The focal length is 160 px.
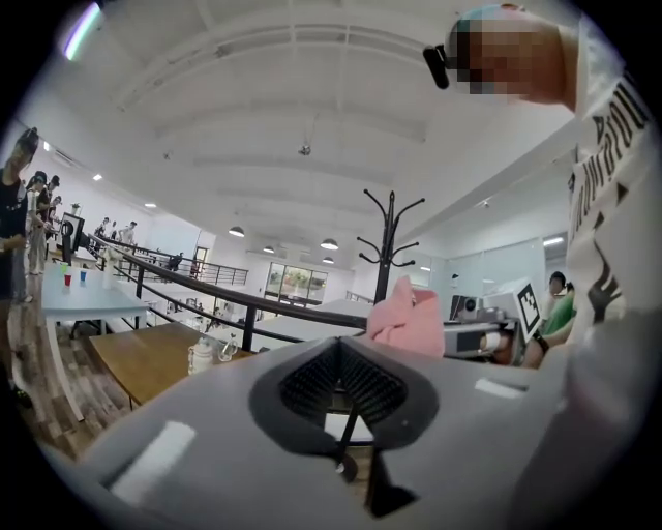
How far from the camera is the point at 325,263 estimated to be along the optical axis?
7.42 m

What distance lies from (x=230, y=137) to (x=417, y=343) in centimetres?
412.1

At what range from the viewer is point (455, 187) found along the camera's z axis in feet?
3.98

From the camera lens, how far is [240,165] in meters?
3.23

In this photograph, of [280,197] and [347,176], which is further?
[280,197]

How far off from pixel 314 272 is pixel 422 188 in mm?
6244

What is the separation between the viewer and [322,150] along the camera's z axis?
268.4 centimetres

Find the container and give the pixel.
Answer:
(198, 355)

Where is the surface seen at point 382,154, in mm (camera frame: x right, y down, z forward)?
(907, -1997, 2513)

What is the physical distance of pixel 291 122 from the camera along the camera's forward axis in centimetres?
209.0

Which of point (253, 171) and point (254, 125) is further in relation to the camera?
point (253, 171)

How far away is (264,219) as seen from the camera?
578.0 centimetres

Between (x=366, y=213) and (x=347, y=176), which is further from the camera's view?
(x=366, y=213)

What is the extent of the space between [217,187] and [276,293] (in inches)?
208.53

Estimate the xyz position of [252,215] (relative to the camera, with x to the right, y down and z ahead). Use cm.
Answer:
(-312.9, -177.8, 553.8)

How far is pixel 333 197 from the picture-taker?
4161 millimetres

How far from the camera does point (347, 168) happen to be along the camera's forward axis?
10.074ft

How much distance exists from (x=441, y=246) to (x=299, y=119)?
13.613 ft
